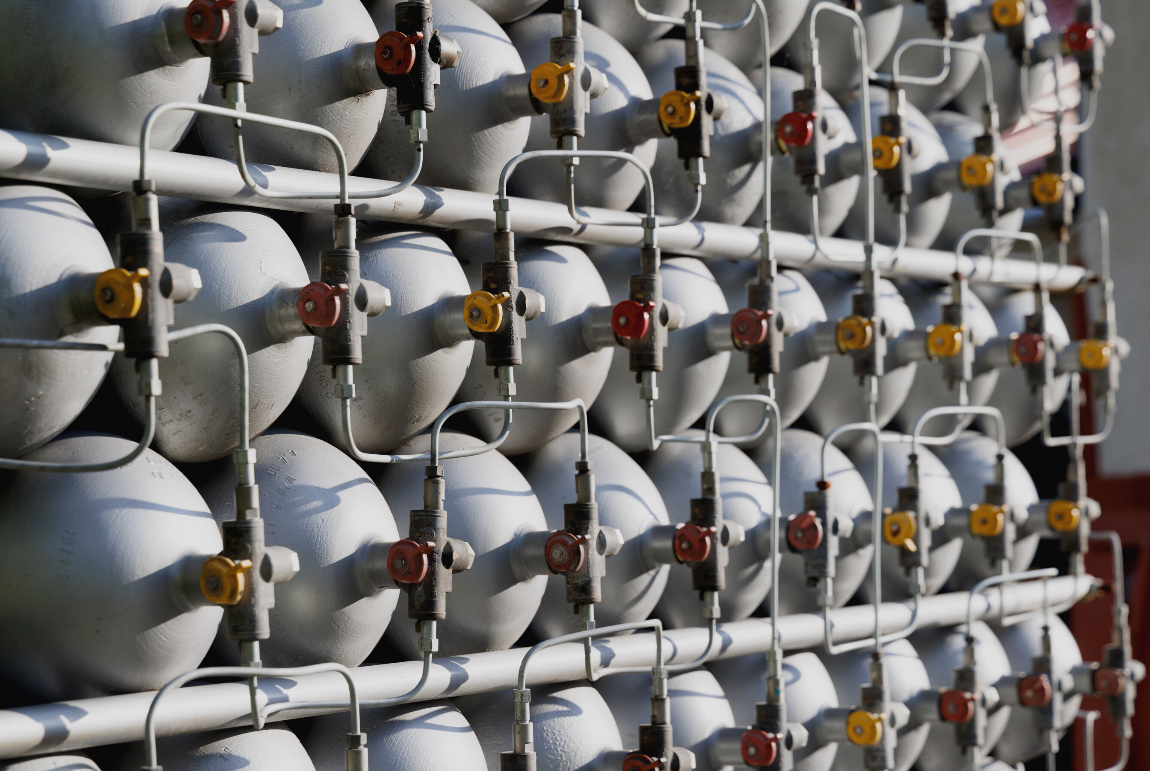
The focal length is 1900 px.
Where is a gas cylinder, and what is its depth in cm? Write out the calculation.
Location: (211, 360)
Edge pixels: (197, 462), (252, 213)
Size in pixels = sqrt((252 - 197)**2 + (462 - 213)**2) = 255 px
True size ~ 23.0 cm
Depth = focal length * true size / size in pixels = 1900 * 23.0 / 255 = 171.4 cm
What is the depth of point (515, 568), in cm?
187.6
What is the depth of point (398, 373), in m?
1.84
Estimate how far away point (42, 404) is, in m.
1.59
